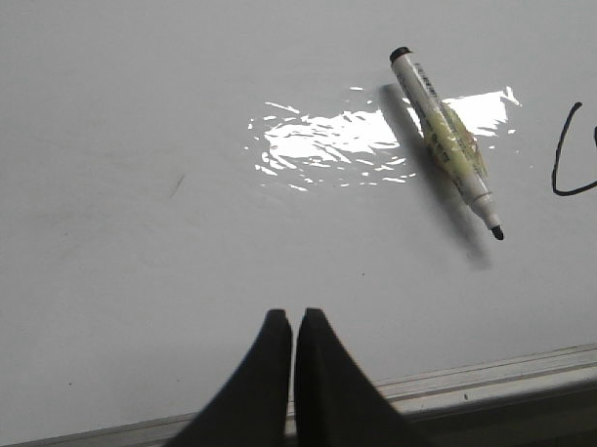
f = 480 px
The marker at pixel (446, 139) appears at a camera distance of 27.0 centimetres.
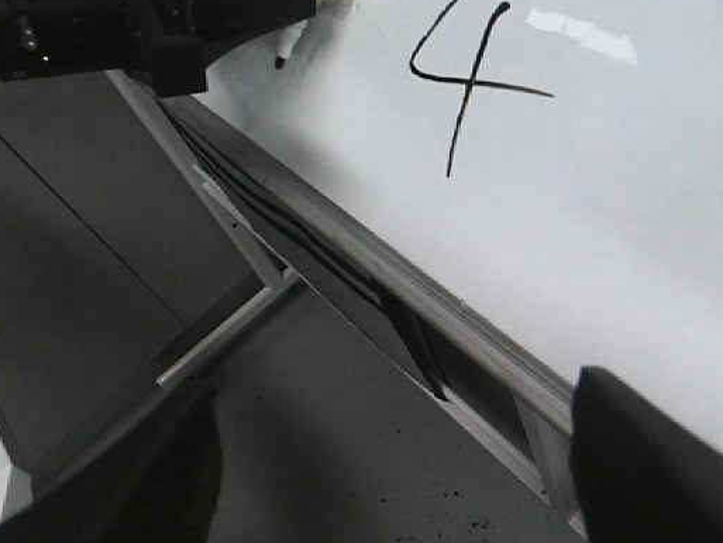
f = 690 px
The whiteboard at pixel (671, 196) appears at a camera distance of 23.2 centimetres.
